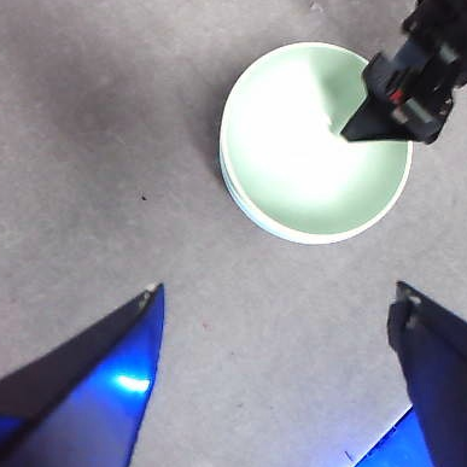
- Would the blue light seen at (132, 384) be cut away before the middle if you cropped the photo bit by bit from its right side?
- No
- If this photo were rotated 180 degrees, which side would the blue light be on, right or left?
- Right
